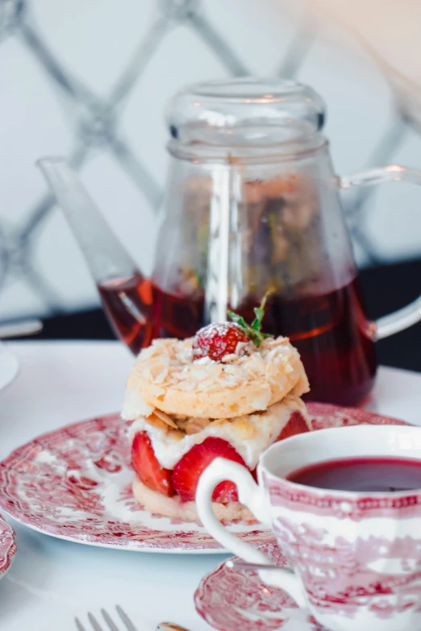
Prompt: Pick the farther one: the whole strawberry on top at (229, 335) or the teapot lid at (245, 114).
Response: the teapot lid

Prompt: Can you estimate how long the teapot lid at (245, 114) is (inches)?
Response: 3.3 in

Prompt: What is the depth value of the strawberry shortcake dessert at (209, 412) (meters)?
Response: 0.639 m

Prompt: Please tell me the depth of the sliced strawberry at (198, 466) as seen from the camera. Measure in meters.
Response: 0.644 m

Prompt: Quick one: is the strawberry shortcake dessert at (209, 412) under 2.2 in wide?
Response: no

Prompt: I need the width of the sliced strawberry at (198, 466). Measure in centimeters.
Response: 3.2 cm

